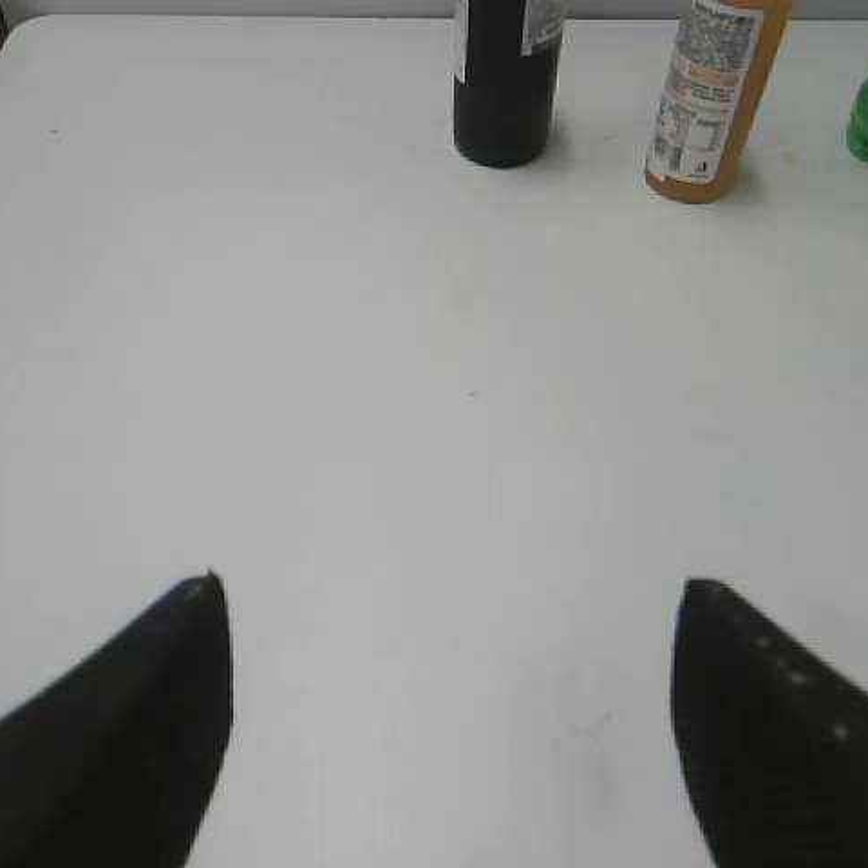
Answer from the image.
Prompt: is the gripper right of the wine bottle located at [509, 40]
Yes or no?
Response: no

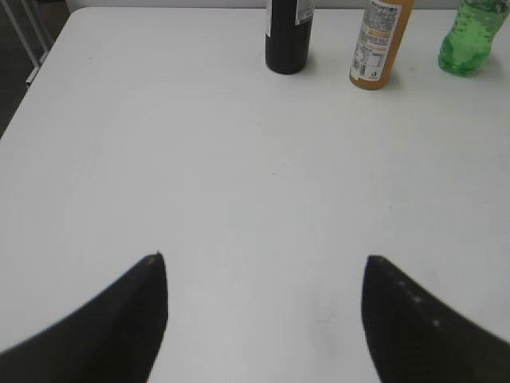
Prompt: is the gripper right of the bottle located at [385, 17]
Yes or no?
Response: no

